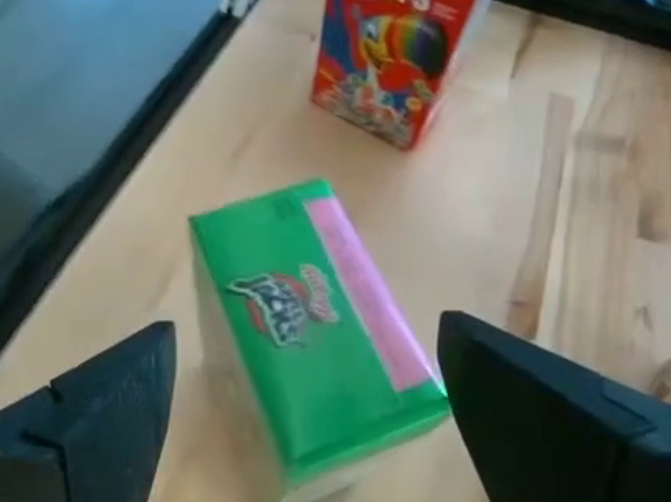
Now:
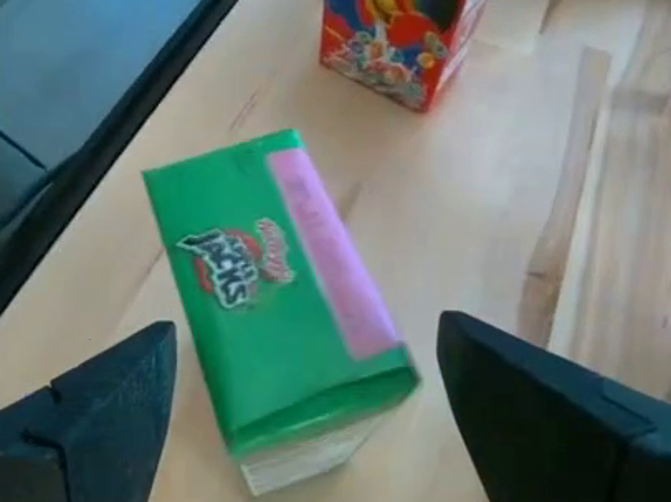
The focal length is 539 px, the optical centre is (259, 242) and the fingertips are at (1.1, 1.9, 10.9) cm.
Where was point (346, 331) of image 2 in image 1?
[388, 365]
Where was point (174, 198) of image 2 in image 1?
[221, 244]
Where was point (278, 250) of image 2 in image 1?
[322, 293]
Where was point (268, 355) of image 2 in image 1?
[321, 389]
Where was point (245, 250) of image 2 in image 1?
[292, 292]
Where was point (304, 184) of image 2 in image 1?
[341, 232]
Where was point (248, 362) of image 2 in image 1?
[304, 395]
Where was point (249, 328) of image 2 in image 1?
[302, 363]
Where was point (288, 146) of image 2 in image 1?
[321, 195]
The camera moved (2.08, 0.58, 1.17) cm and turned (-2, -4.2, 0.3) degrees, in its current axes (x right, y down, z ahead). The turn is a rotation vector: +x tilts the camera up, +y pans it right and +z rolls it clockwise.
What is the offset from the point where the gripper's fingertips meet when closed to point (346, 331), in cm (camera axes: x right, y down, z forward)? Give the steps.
Match in image 1: (388, 365)
Lens distortion: small
Without the rotation = (388, 365) rotated by (2, 4.2, -0.3) degrees = (430, 347)
Shift in x = 430 - 346 = 84 px
Pixels from centre = 430 - 259 = 171 px
Depth = (focal length · move right - pixels from centre · move ahead) / shift = (539 · 2.08 - 171 · 1.17) / 84 = (1121.12 - 200.07) / 84 = 921.05 / 84 = 11.0 cm
Right of the camera = (x - centre x) · depth / focal length = (346 - 259) · 11.0 / 539 = 1.8 cm
Down from the camera = (y - centre y) · depth / focal length = (331 - 242) · 11.0 / 539 = 1.8 cm
Offset = (right, down, depth) - fingertips = (1.8, 1.8, 11.0) - (1.1, 1.9, 10.9) = (0.7, -0.1, 0.1) cm
Between the fingers? yes
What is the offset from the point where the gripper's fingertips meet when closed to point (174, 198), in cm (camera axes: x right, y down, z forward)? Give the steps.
Match in image 1: (221, 244)
Lens distortion: small
Without the rotation = (221, 244) rotated by (2, 4.2, -0.3) degrees = (261, 225)
Shift in x = 261 - 174 = 87 px
Pixels from centre = 261 - 259 = 2 px
Depth = (focal length · move right - pixels from centre · move ahead) / shift = (539 · 2.08 - 2 · 1.17) / 87 = (1121.12 - 2.34) / 87 = 1118.78 / 87 = 12.9 cm
Right of the camera = (x - centre x) · depth / focal length = (174 - 259) · 12.9 / 539 = -2.0 cm
Down from the camera = (y - centre y) · depth / focal length = (198 - 242) · 12.9 / 539 = -1.1 cm
Offset = (right, down, depth) - fingertips = (-2.0, -1.1, 12.9) - (1.1, 1.9, 10.9) = (-3.1, -3.0, 2.0) cm
Between the fingers? no
